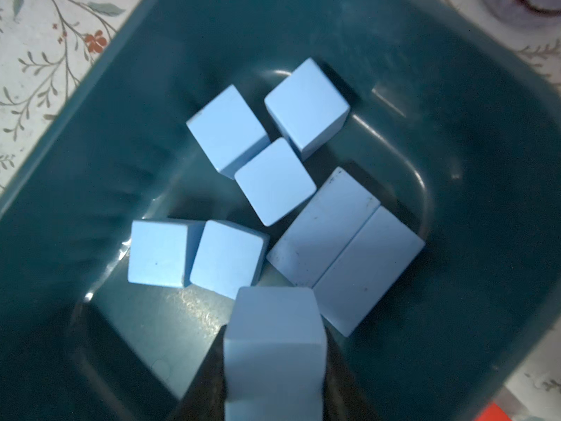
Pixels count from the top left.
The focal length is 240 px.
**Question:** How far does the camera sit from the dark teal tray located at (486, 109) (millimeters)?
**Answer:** The camera is 87 millimeters from the dark teal tray located at (486, 109).

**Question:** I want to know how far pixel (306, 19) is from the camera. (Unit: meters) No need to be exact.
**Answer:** I'd estimate 0.11 meters.

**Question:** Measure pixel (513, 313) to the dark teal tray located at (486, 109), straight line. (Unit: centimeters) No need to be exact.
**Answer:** I'd say 7 centimeters.

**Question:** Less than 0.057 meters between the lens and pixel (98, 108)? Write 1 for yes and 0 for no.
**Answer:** 0

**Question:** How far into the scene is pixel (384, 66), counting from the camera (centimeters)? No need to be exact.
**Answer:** Close to 10 centimeters.

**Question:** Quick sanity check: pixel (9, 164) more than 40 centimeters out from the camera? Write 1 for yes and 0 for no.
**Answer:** 0

